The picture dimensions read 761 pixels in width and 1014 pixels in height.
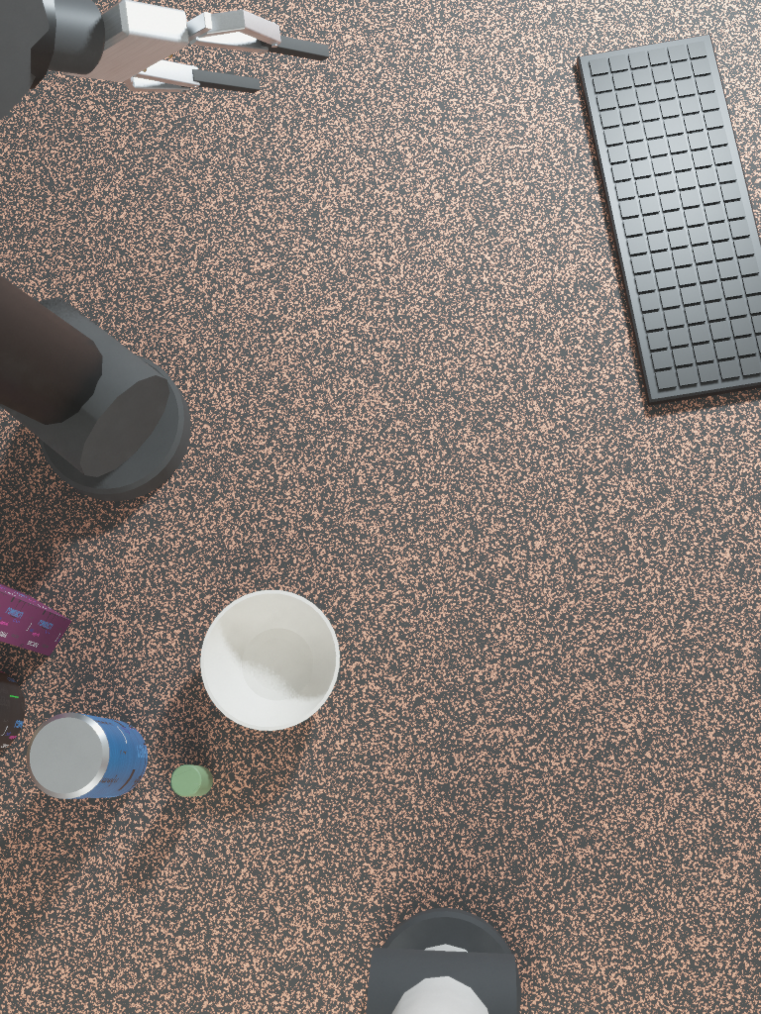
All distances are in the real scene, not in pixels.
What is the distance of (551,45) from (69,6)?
551mm

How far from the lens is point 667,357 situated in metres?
1.062

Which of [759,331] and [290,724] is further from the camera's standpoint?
[759,331]

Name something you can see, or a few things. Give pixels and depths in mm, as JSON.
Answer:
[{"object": "bowl", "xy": [270, 659], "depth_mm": 1038}, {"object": "cylinder", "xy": [191, 780], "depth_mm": 976}]

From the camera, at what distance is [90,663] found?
3.456ft

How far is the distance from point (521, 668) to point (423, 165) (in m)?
0.493

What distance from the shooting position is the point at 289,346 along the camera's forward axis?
43.68 inches

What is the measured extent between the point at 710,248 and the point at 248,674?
574 mm

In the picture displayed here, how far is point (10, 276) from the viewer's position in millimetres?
1147

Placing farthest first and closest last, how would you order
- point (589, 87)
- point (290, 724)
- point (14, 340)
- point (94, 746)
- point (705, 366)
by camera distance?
point (589, 87), point (705, 366), point (290, 724), point (94, 746), point (14, 340)

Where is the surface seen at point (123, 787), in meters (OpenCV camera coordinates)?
(-0.216, 0.236, 0.990)

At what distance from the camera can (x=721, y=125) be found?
1111 millimetres

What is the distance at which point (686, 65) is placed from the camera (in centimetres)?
112.8

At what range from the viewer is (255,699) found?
102.7 cm

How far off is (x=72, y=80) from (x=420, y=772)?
767 millimetres

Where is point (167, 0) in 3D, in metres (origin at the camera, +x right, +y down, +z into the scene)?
(-0.218, -0.519, 1.206)

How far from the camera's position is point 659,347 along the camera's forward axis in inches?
41.94
